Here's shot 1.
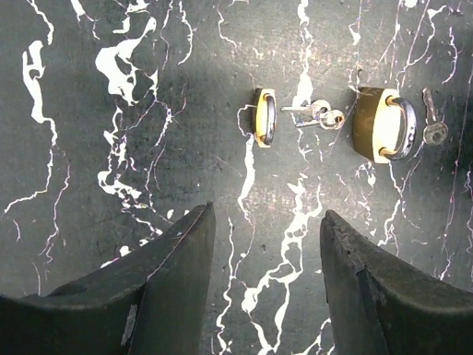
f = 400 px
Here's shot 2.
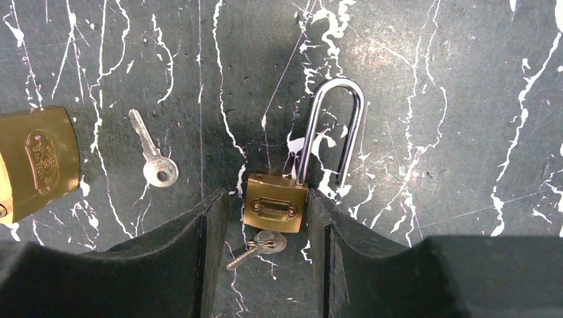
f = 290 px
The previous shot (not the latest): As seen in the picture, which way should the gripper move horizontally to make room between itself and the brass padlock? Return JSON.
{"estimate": "left"}

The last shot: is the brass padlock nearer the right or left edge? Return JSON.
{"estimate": "left"}

